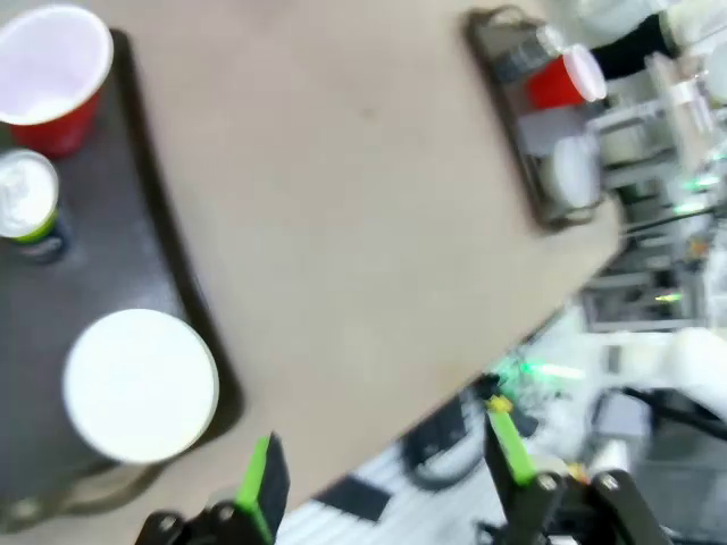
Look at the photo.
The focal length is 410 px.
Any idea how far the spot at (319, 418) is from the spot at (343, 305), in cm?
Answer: 12.1 centimetres.
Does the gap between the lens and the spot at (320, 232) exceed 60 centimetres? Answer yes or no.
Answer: No.
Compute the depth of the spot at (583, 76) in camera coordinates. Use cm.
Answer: 59.1 centimetres.
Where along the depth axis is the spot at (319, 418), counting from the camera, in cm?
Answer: 40.7 centimetres.
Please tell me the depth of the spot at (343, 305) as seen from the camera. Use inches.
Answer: 17.3 inches.
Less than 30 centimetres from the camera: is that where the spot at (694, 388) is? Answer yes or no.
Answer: No.
